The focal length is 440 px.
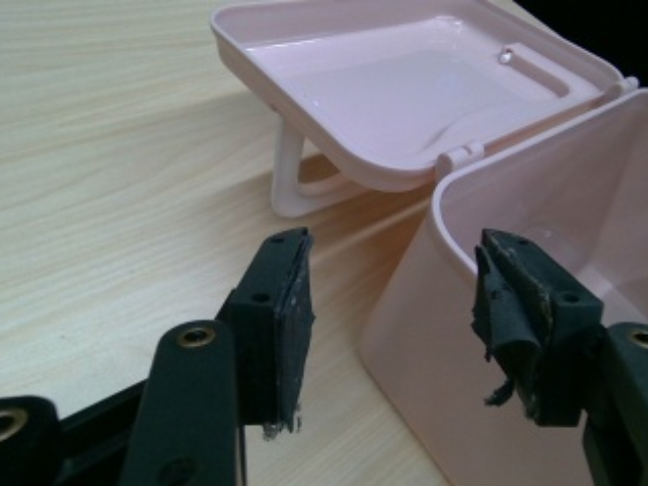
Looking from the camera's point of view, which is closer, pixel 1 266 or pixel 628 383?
pixel 628 383

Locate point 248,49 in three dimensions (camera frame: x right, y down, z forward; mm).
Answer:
(-43, -111, 256)

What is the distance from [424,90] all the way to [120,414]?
9.59 inches

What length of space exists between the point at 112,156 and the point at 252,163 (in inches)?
3.57

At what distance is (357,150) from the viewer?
17.6 centimetres

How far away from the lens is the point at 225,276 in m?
0.27

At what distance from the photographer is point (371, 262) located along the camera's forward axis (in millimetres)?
291

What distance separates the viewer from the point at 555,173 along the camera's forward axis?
0.799ft

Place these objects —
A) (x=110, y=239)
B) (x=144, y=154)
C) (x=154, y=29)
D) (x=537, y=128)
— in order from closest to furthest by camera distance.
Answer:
(x=537, y=128), (x=110, y=239), (x=144, y=154), (x=154, y=29)

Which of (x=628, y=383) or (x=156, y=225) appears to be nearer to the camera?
(x=628, y=383)

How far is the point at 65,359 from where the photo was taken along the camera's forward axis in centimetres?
22.3

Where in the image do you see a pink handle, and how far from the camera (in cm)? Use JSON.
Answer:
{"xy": [290, 183], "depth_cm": 25.0}

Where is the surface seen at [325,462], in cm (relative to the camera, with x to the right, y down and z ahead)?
(0.1, 10.8, 21.6)

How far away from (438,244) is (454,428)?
0.308 ft

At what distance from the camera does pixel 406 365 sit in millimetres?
205

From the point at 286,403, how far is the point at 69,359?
0.18 metres

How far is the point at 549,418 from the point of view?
0.07 metres

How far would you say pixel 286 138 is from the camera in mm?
224
